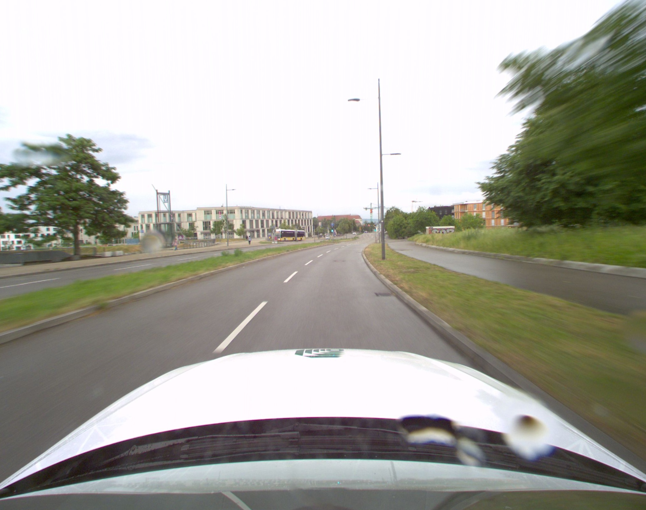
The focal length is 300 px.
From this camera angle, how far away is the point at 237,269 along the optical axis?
14.2 meters

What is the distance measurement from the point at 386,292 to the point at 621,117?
20.2 ft

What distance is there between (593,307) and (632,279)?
4066 millimetres

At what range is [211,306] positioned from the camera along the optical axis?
6675mm

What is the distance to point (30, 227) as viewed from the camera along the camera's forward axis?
23.6 metres

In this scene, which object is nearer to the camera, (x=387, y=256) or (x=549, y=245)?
(x=549, y=245)

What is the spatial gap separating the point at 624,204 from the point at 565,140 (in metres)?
13.8

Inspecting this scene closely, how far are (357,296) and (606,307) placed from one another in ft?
15.3

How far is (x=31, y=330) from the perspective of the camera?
4733 millimetres

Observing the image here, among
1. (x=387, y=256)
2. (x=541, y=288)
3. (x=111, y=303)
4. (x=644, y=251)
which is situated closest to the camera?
(x=111, y=303)

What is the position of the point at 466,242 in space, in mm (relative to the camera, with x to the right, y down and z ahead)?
(9669, -881, 20416)

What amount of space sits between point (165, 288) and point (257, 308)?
394 cm

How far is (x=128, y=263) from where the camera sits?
66.5 feet

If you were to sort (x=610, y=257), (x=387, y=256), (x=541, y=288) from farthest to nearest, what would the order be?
(x=387, y=256) → (x=610, y=257) → (x=541, y=288)

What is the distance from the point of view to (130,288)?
26.3ft

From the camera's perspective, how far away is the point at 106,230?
26.6 meters

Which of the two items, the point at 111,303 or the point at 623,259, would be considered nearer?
the point at 111,303

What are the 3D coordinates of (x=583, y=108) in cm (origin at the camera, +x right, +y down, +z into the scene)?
(216, -121, 246)

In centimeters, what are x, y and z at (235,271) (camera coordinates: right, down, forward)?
(-393, 71, 1330)

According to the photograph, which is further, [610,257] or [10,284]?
[10,284]

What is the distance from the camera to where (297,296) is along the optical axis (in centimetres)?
781

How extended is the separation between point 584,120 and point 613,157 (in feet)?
2.41

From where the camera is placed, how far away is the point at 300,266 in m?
15.1
